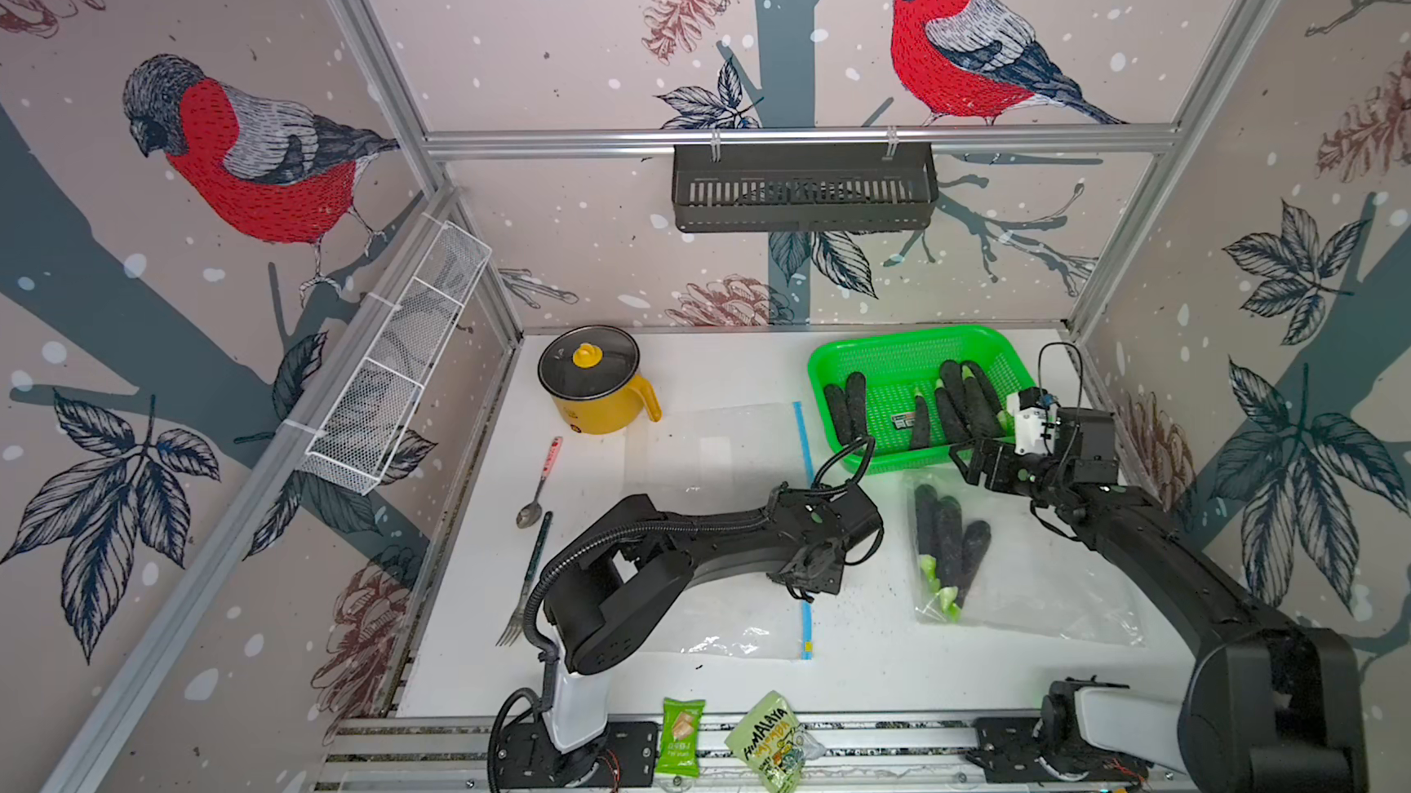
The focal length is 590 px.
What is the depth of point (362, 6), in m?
0.792
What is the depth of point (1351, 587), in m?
0.669
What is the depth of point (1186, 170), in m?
0.963
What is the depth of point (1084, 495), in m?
0.644
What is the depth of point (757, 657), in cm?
83.2
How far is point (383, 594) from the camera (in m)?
0.868
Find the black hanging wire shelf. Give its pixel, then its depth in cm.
(760, 189), 108.3 cm
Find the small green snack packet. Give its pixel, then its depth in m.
(680, 754), 0.735 m
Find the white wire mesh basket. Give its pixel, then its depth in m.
(370, 409), 0.828 m
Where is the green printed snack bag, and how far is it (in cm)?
(769, 735), 75.2 cm
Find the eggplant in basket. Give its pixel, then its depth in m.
(986, 413), 1.027 m
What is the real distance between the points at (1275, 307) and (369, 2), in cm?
125.1
